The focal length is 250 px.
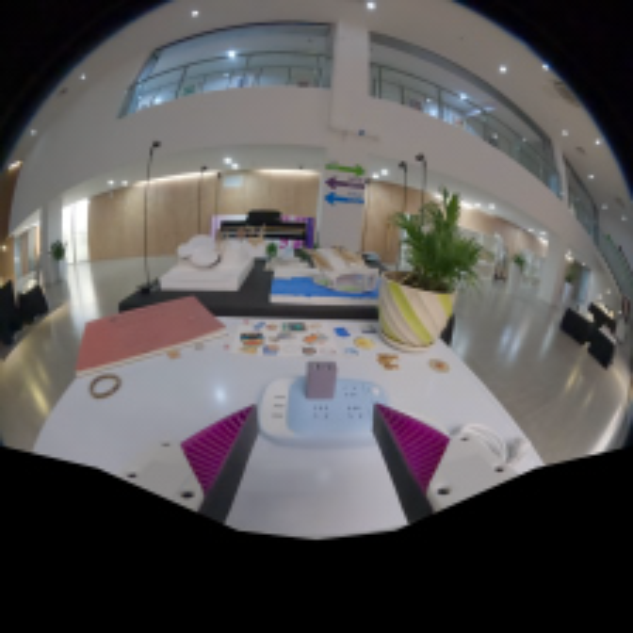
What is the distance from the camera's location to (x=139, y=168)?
3.02 metres

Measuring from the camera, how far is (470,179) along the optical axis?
10.643ft

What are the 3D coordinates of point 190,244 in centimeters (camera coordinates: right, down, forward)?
(-53.1, -29.9, 91.6)

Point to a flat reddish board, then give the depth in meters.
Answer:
[142, 334], 0.463 meters

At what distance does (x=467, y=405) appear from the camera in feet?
1.17

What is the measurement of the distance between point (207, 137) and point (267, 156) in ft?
3.84

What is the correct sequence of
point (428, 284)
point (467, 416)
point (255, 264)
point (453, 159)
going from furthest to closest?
point (453, 159)
point (255, 264)
point (428, 284)
point (467, 416)

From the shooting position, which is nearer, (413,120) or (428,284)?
(428,284)

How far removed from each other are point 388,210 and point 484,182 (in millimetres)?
2373

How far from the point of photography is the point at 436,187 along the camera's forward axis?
4228 millimetres

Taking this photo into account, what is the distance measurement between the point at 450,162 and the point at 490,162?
1.07 m

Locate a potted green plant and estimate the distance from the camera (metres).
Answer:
[433,275], 0.469 metres

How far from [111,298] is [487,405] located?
13.151 feet

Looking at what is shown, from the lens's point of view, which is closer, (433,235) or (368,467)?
(368,467)

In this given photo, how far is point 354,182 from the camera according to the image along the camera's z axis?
318.2 cm

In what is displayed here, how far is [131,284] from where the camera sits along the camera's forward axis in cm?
322.7

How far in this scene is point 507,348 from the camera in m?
2.27

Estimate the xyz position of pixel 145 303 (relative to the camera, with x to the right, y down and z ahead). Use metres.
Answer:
(-0.591, -0.040, 0.703)

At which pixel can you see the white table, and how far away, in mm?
[312,510], 195 mm

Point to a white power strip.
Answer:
(317,416)

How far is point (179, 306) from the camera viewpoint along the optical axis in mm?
615

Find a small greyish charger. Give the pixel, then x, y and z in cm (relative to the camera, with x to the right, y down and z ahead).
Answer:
(320, 374), at (0.5, 7.5, 31.0)
